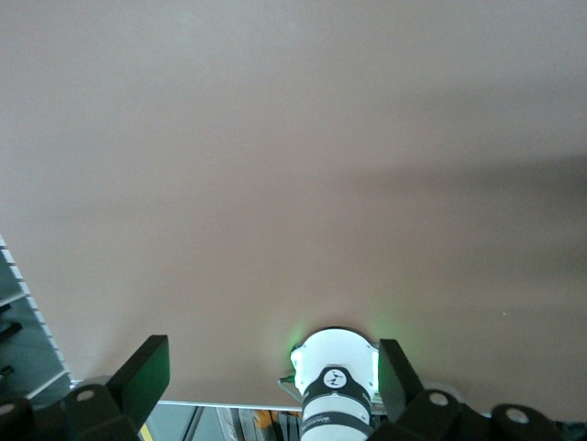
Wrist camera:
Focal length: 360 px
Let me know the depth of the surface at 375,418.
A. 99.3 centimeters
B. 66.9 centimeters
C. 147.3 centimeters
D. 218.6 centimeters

B

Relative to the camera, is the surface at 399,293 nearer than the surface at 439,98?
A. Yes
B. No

B

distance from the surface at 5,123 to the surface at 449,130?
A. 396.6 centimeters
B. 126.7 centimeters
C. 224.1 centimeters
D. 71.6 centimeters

D

